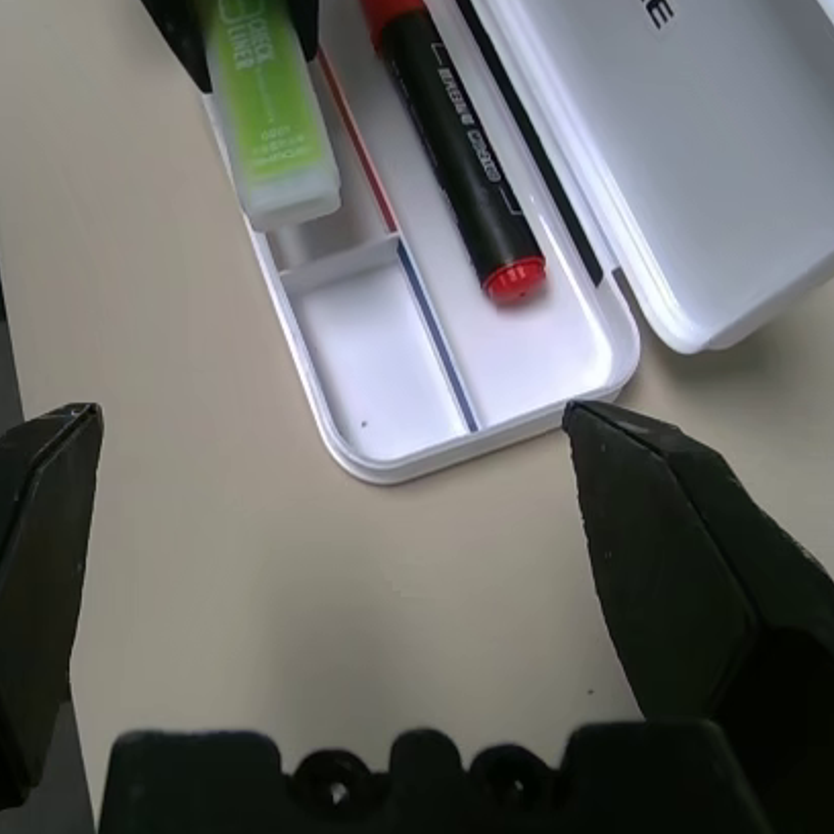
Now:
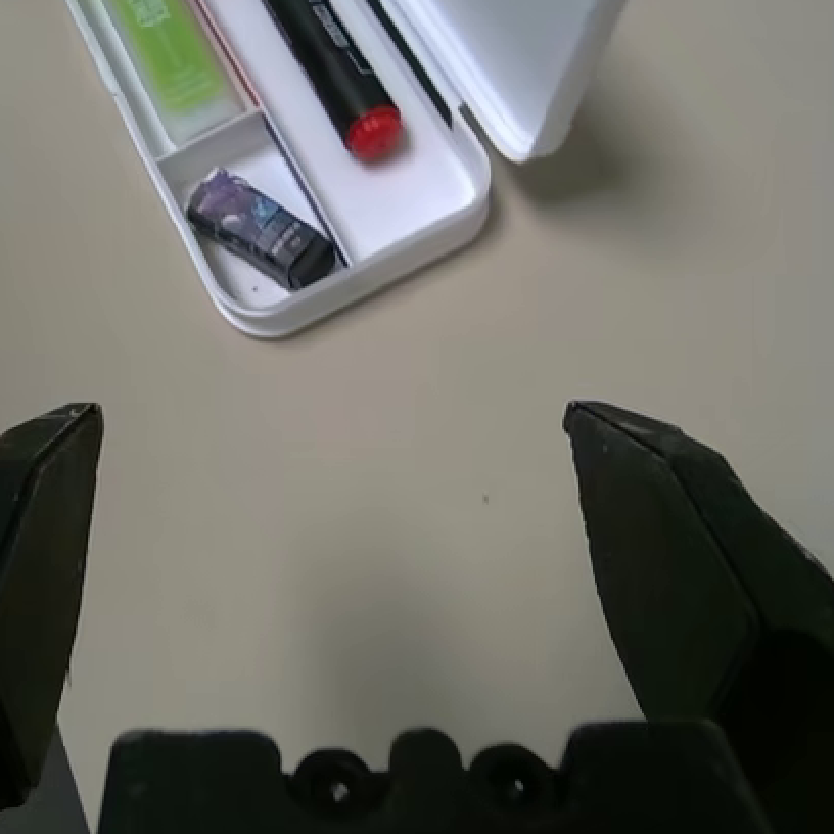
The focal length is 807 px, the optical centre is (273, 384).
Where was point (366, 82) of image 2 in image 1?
[515, 225]
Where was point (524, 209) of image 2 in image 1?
[661, 381]
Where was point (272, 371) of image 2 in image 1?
[377, 520]
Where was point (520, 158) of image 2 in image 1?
[679, 344]
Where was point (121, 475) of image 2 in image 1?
[203, 608]
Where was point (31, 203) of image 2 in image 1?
[132, 286]
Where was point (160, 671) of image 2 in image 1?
hidden
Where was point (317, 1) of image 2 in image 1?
[472, 124]
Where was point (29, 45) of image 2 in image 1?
[146, 108]
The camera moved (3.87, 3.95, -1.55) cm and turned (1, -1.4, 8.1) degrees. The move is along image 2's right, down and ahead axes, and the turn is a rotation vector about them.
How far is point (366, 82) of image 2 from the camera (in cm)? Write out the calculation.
Same point in image 1: (515, 225)
Lens distortion: small
Corrected for the turn = (515, 225) rotated by (-1, 1.4, -8.1) degrees = (512, 204)
Parallax in x = 512 − 366 = 146 px
Pixels from centre = 512 − 273 = 239 px
Depth = (focal length × move right − pixels from centre × move ahead) ÷ parallax = (807 × 3.87 − 239 × (-1.55)) ÷ 146 = (3123.09 − (-370.45)) ÷ 146 = 3493.54 ÷ 146 = 23.9 cm
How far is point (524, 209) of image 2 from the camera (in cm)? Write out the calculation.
Same point in image 1: (661, 381)
Lens distortion: small
Corrected for the turn = (661, 381) rotated by (-1, 1.4, -8.1) degrees = (682, 338)
Parallax in x = 682 − 524 = 158 px
Pixels from centre = 682 − 273 = 409 px
Depth = (focal length × move right − pixels from centre × move ahead) ÷ parallax = (807 × 3.87 − 409 × (-1.55)) ÷ 158 = (3123.09 − (-633.95)) ÷ 158 = 3757.04 ÷ 158 = 23.8 cm
